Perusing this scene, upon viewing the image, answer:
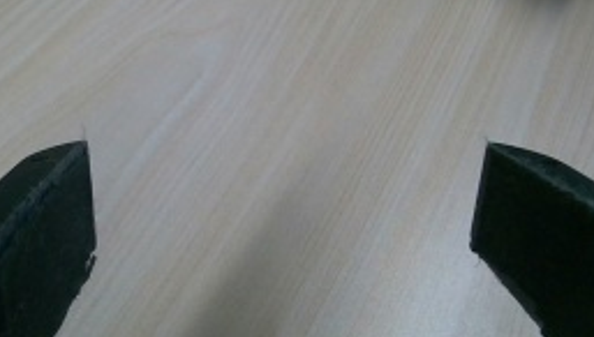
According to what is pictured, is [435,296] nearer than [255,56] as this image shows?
Yes

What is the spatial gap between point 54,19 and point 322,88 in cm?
11.5

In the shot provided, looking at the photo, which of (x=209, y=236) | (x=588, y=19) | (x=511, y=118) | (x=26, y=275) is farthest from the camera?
(x=588, y=19)

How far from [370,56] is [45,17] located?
0.138 meters

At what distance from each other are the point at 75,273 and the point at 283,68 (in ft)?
0.461

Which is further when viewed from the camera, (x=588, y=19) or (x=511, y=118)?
(x=588, y=19)

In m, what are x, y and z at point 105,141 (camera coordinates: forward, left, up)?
(0.176, 0.070, 0.010)

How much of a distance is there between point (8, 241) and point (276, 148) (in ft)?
0.432

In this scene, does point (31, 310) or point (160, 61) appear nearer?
point (31, 310)

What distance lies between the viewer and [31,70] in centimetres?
18.2

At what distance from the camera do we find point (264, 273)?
169 millimetres

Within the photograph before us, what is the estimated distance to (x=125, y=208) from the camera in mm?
168

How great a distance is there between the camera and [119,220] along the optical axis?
6.53 inches

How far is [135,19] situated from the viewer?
0.202 meters

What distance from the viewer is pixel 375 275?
0.177 meters

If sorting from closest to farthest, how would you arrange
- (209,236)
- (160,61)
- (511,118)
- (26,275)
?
(26,275)
(209,236)
(160,61)
(511,118)

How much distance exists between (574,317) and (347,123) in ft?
0.422

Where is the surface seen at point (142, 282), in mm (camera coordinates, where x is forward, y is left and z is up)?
(159, 50, -37)

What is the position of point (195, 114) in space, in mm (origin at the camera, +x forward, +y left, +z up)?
(189, 39, 21)

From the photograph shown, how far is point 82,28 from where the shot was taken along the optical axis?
195 millimetres

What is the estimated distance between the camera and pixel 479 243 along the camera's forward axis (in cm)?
10.0

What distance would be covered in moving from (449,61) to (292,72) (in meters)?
0.071

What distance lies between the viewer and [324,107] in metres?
0.202
